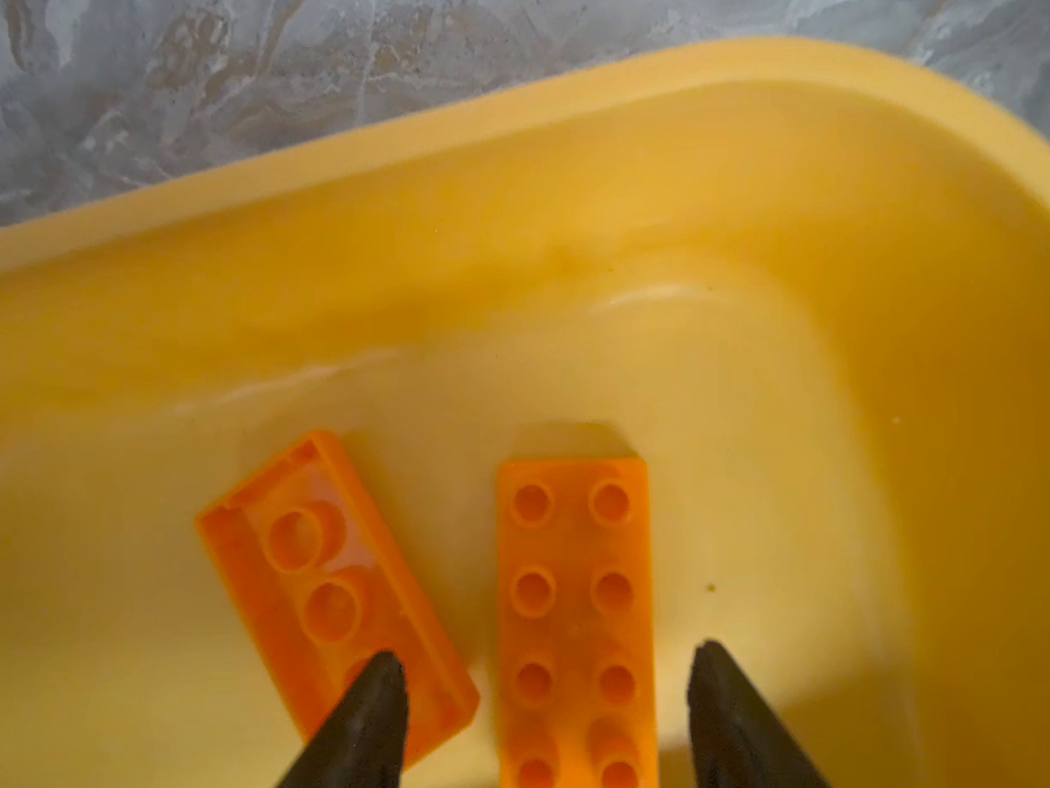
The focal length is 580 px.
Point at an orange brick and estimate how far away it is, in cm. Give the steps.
Position in the image: (576, 571)
Edges: (499, 638), (651, 632)
Size in pixels = √((651 − 499)² + (638 − 632)²) = 152 px
Actual size ≈ 3.0 cm
Distance from the camera = focal length × actual size ÷ size in pixels = 580 × 3.0 ÷ 152 = 11.4 cm
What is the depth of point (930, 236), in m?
0.08
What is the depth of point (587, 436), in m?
0.13
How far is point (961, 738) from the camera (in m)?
0.11
